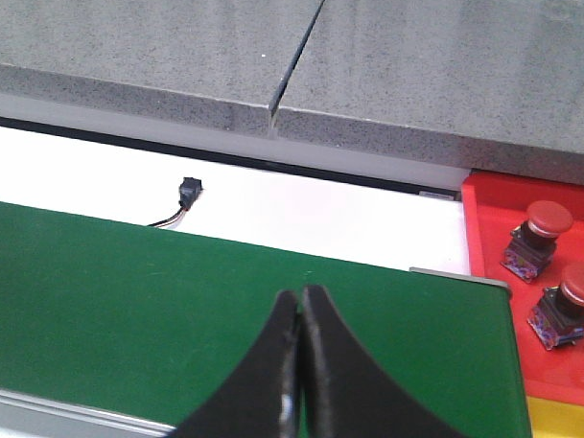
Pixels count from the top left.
Going from the small black plug at (190, 189) to the red tray at (570, 375), what are the camera-frame left/right, up/down and forward/back distances? Give it in millimeters.
Answer: 338 right, 153 down, 127 back
Would the fingertips stop short of the red button at (550, 217) with the gripper advancing 580 millimetres? (Y/N)
Answer: N
Will a move to the left bring the gripper farther from the red button at (550, 217)? (Y/N)
Answer: Y
Which direction in the image, down or up, should the red tray at (570, 375) be moved toward the red button at (550, 217)?
Answer: up
